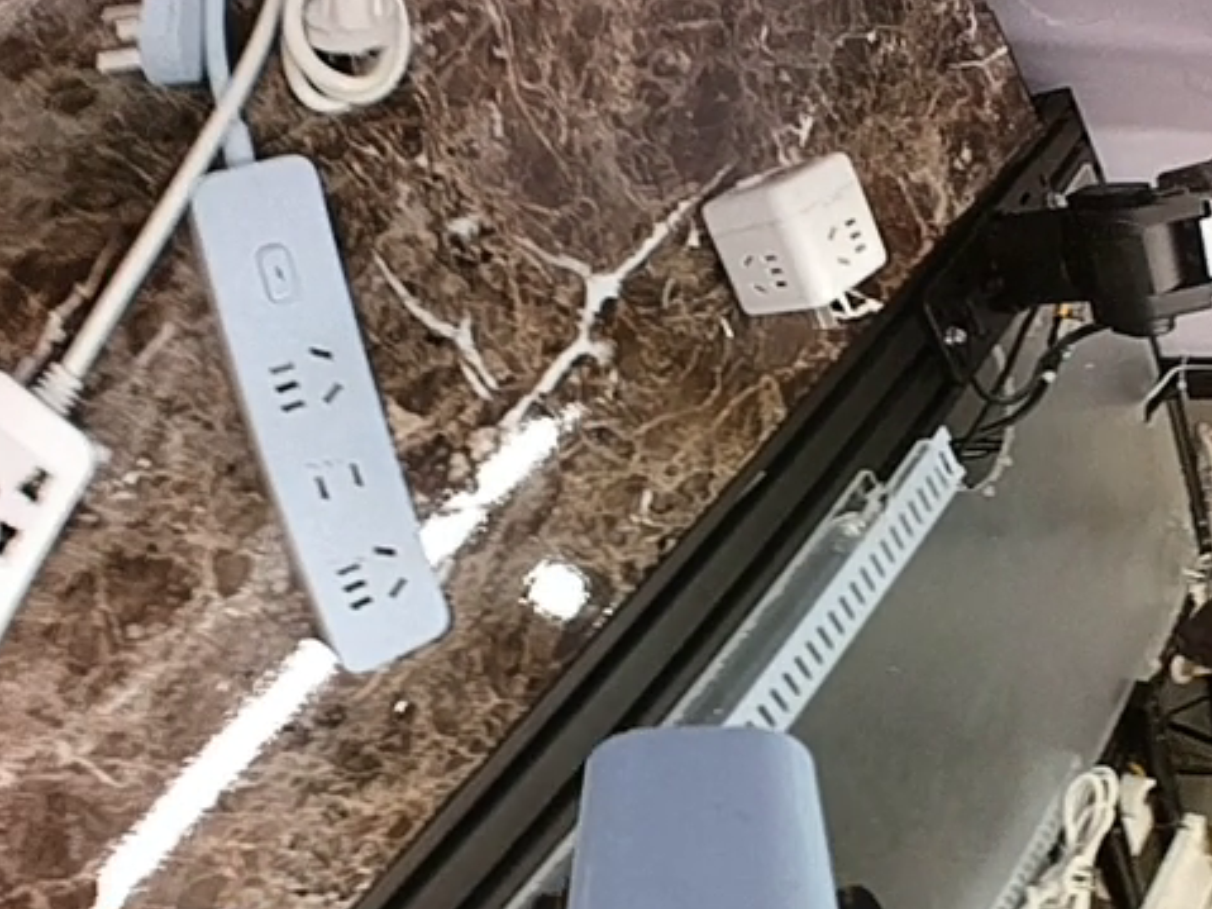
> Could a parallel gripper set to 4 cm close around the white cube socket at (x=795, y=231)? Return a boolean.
false
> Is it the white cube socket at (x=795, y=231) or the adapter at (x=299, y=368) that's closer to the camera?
adapter
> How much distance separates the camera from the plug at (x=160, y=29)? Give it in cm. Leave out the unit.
21.6
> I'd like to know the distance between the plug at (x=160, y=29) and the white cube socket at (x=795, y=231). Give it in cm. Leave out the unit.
25.9
